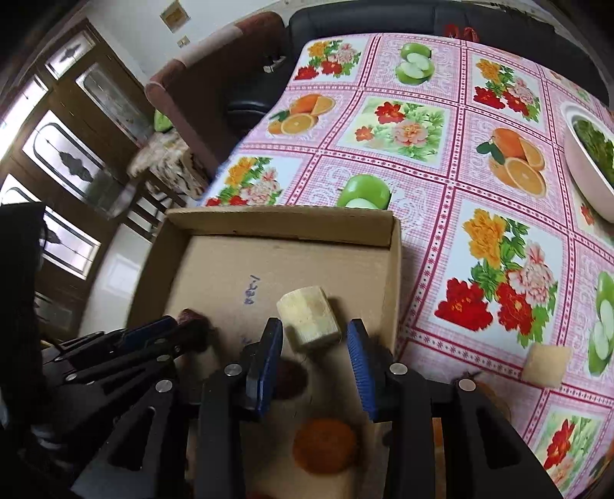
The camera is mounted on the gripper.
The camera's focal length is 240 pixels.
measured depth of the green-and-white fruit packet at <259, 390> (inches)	No green-and-white fruit packet visible
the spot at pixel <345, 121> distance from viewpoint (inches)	8.7
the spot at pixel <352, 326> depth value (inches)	4.5
